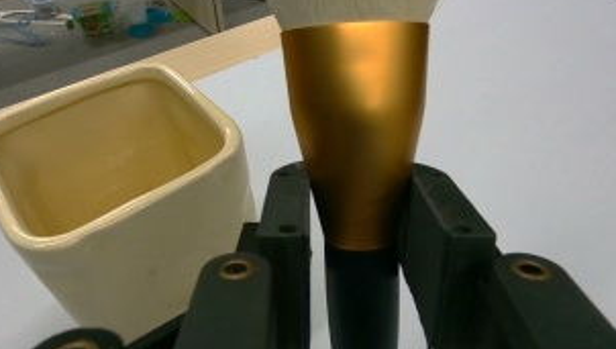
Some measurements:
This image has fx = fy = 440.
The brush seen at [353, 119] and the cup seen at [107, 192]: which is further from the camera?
Looks like the cup.
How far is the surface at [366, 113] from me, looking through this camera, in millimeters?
It's 73 mm away.
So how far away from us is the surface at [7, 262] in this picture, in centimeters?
The surface at [7, 262] sits about 25.8 cm away.
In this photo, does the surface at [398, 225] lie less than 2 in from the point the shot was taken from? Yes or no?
no
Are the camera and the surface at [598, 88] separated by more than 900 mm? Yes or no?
no
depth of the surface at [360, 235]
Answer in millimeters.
Close to 86 mm.
